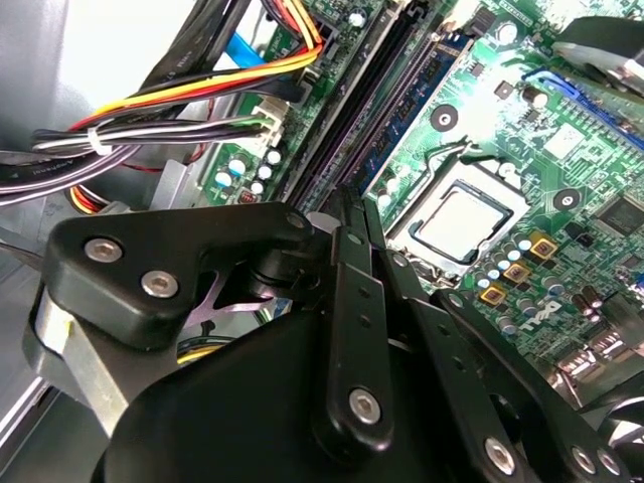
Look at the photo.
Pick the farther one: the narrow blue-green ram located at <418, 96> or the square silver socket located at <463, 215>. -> The square silver socket
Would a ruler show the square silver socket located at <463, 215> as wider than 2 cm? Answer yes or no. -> Yes
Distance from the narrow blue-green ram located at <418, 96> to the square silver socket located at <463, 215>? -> 6.3 cm
